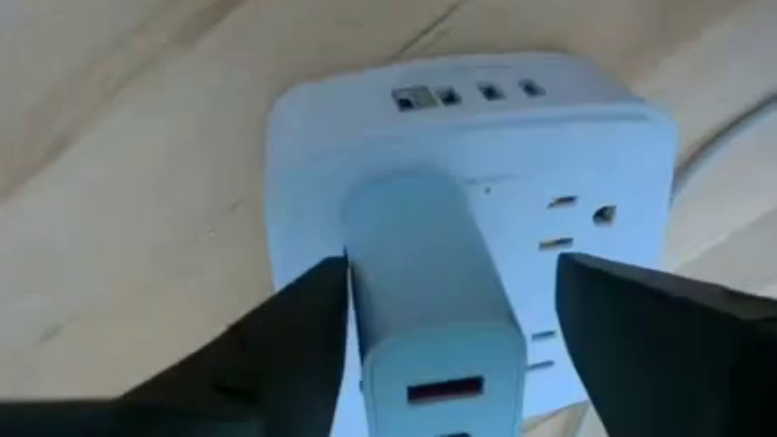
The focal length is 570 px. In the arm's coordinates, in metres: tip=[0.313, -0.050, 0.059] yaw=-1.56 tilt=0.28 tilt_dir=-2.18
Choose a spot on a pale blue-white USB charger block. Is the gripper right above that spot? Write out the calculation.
Pale blue-white USB charger block: pixel (423, 321)
Spot straight below the gripper: (447, 276)
Error right in the image ≈ -0.009 m
Error up in the image ≈ 0.005 m, after correcting for the viewing angle (in raw pixels, the point is below the landing spot)
Image right, in the arm's axes = (cos(yaw), sin(yaw)) = (cos(-1.56), sin(-1.56)) = (0.011, -1.000)
Image up, in the arm's axes = (-sin(yaw), cos(yaw)) = (1.000, 0.011)
Move = error right × image right + error up × image up = -0.009 × (0.011, -1.000) + 0.005 × (1.000, 0.011) = (0.005, 0.009) m
New position = tip + move = (0.313, -0.050) + (0.005, 0.009) = (0.318, -0.041) m
Distance to move = √(0.005² + 0.009²) = 0.010 m
Lined up (within 0.02 m)? 0.010 < 0.02, so yes
